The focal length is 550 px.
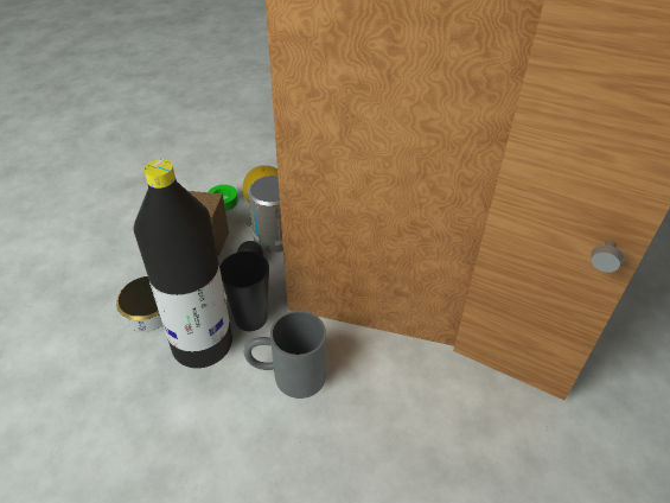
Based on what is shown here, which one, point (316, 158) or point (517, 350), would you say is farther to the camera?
point (517, 350)

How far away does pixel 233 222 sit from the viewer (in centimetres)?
97.0

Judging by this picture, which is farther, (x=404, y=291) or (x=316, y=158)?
(x=404, y=291)

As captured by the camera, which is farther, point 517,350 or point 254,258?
point 254,258

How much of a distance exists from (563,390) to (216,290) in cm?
45.2

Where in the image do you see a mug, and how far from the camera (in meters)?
(297, 341), 0.757 meters

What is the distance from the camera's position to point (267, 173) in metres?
0.95

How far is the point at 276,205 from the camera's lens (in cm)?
84.4

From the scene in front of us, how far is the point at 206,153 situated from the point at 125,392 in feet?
1.79

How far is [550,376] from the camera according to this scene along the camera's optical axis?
0.72 m

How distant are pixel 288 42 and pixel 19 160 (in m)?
0.83

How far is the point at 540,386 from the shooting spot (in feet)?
2.45

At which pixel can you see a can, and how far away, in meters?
[139,306], 0.790 meters

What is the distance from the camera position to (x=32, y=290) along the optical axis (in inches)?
33.57

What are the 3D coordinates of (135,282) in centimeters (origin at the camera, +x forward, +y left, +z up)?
(82.1, 30.2, -4.7)

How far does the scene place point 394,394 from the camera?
743 mm

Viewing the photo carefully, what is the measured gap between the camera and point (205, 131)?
1.17m

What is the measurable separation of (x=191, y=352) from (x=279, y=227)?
0.25 meters

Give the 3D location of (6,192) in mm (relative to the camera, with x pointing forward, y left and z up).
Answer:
(1020, 636, 113)
